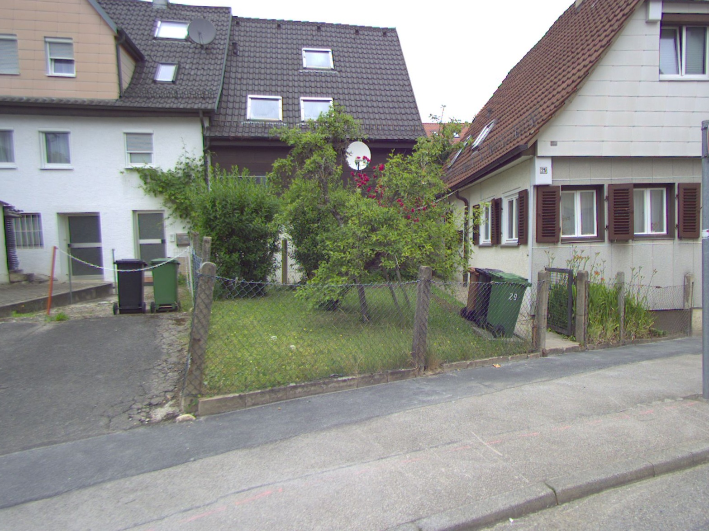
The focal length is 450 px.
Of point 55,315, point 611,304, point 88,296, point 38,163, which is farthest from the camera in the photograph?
point 38,163

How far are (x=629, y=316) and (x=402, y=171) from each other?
4.91 m

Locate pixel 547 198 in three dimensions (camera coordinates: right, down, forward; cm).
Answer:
(372, -124, 836)

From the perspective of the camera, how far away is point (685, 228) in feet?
27.8

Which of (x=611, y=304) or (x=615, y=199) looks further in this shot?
(x=615, y=199)

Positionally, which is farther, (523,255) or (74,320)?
(523,255)

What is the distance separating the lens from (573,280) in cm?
699

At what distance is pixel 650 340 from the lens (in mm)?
7707

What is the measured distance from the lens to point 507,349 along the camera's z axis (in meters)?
6.09

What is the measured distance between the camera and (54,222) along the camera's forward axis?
1413cm

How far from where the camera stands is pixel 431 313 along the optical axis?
7764 mm

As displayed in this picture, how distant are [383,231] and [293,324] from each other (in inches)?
72.1

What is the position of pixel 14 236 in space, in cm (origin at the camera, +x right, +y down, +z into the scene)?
(-1030, -85, 1425)

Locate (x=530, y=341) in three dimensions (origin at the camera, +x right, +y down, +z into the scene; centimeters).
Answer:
(261, 108, 644)

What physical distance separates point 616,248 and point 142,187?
13.3m

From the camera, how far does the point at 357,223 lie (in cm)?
609

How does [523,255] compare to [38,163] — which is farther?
[38,163]

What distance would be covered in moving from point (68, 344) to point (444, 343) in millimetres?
4545

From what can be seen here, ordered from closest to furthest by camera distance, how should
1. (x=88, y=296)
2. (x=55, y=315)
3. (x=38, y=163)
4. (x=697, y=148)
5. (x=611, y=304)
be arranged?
1. (x=697, y=148)
2. (x=55, y=315)
3. (x=611, y=304)
4. (x=88, y=296)
5. (x=38, y=163)

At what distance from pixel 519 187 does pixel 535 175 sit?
511mm

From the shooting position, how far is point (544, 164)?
27.1ft

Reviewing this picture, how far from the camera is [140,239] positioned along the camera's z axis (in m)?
14.6

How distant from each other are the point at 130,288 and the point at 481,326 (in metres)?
5.91
